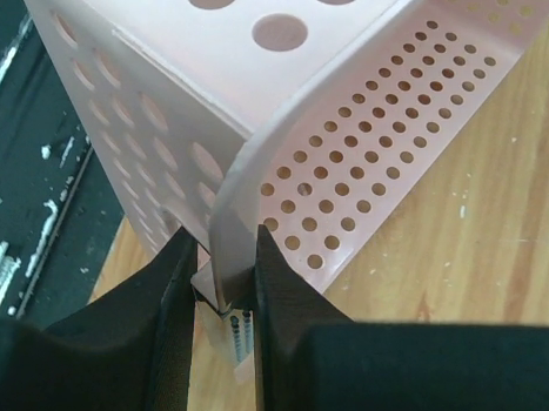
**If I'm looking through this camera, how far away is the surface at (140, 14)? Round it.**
3 inches.

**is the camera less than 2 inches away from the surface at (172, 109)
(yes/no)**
No.

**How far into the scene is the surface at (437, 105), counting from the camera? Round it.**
10 inches.

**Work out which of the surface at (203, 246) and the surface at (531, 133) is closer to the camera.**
The surface at (203, 246).

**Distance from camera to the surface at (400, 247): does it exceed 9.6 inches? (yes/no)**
Yes.

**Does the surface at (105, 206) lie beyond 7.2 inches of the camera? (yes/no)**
Yes.

